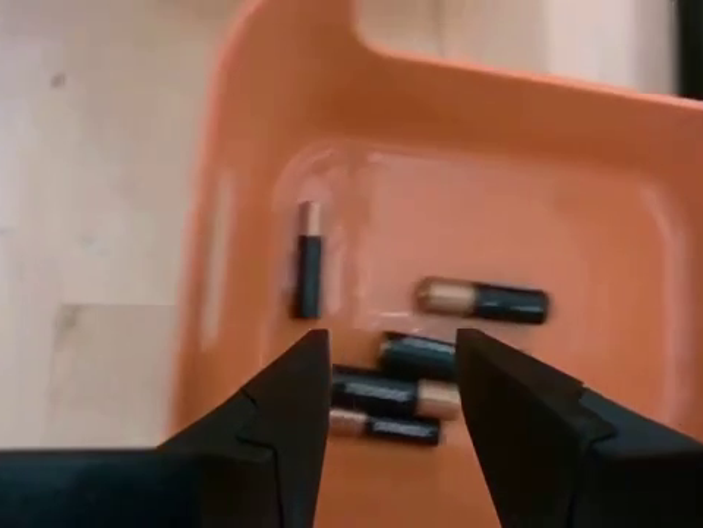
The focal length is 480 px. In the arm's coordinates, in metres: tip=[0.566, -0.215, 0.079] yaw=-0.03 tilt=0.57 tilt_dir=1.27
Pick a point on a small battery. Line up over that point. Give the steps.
Small battery: pixel (447, 295)
Spot straight below the gripper: (347, 351)
Offset right in the image ≈ 0.035 m
Offset up in the image ≈ 0.020 m
Image right, in the arm's axes = (cos(yaw), sin(yaw)) = (cos(-0.03), sin(-0.03)) = (1.000, -0.030)
Image up, in the arm's axes = (-sin(yaw), cos(yaw)) = (0.030, 1.000)
Move = offset right × image right + offset up × image up = 0.035 × (1.000, -0.030) + 0.020 × (0.030, 1.000) = (0.036, 0.019) m
Goal = tip + move = (0.566, -0.215) + (0.036, 0.019) = (0.602, -0.196) m
Distance to move = √(0.036² + 0.019²) = 0.041 m
Lined up before moving (within 0.02 m)? 0.041 ≥ 0.02, so no
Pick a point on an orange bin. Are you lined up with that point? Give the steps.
Orange bin: pixel (618, 198)
Spot straight below the gripper: (347, 351)
Offset right in the image ≈ 0.112 m
Offset up in the image ≈ 0.062 m
Image right, in the arm's axes = (cos(yaw), sin(yaw)) = (cos(-0.03), sin(-0.03)) = (1.000, -0.030)
Image up, in the arm's axes = (-sin(yaw), cos(yaw)) = (0.030, 1.000)
Move = offset right × image right + offset up × image up = 0.112 × (1.000, -0.030) + 0.062 × (0.030, 1.000) = (0.114, 0.059) m
Goal = tip + move = (0.566, -0.215) + (0.114, 0.059) = (0.680, -0.156) m
Distance to move = √(0.114² + 0.059²) = 0.128 m
Lined up (within 0.02 m)? 0.128 ≥ 0.02, so no
